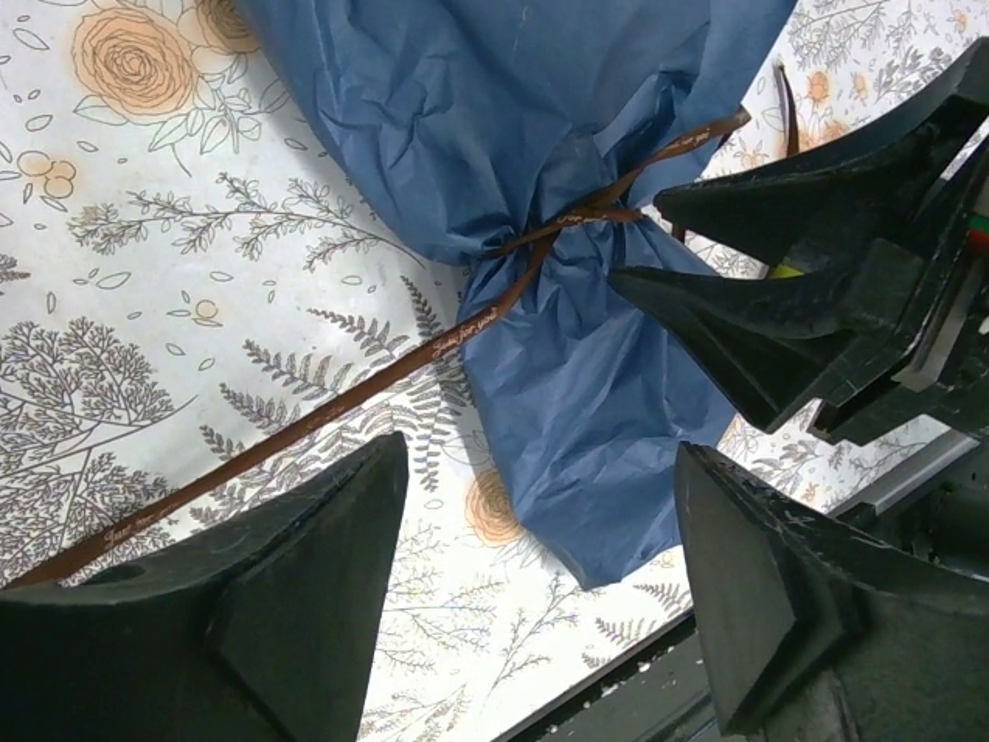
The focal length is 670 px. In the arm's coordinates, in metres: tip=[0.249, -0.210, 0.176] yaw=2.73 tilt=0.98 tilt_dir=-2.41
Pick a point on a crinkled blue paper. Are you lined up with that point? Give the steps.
Crinkled blue paper: at (486, 104)
Where the gripper would land if lowered vertically: (347, 414)
Offset right in the picture ~ 0.032 m
Offset up in the picture ~ 0.117 m
Picture right, in the arm's axes = (cos(yaw), sin(yaw)) = (cos(2.73), sin(2.73)) = (-0.916, 0.400)
Picture up, in the arm's axes = (-sin(yaw), cos(yaw)) = (-0.400, -0.916)
Move = offset right * picture right + offset up * picture up = 0.032 * (-0.916, 0.400) + 0.117 * (-0.400, -0.916) = (-0.076, -0.094) m
Goal = tip + move = (0.249, -0.210) + (-0.076, -0.094) = (0.173, -0.304) m
Distance to move = sqrt((-0.076)**2 + (-0.094)**2) = 0.121 m
Lined up (within 0.02 m)? 0.121 >= 0.02, so no
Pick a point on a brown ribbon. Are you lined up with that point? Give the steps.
Brown ribbon: at (595, 210)
Where the gripper would land if lowered vertically: (347, 414)
Offset right in the picture ~ 0.081 m
Offset up in the picture ~ 0.084 m
Picture right, in the arm's axes = (cos(yaw), sin(yaw)) = (cos(2.73), sin(2.73)) = (-0.916, 0.400)
Picture up, in the arm's axes = (-sin(yaw), cos(yaw)) = (-0.400, -0.916)
Move = offset right * picture right + offset up * picture up = 0.081 * (-0.916, 0.400) + 0.084 * (-0.400, -0.916) = (-0.108, -0.045) m
Goal = tip + move = (0.249, -0.210) + (-0.108, -0.045) = (0.141, -0.255) m
Distance to move = sqrt((-0.108)**2 + (-0.045)**2) = 0.117 m
Lined up (within 0.02 m)? 0.117 >= 0.02, so no
